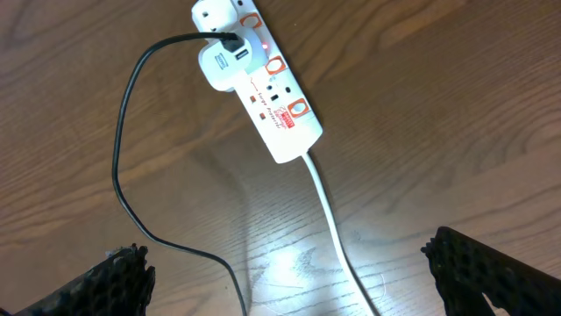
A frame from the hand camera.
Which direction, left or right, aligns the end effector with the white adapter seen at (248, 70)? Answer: left
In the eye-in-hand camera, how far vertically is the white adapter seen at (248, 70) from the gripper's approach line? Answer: up 3.0 cm
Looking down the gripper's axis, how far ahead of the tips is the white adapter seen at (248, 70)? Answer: roughly 23.1 cm
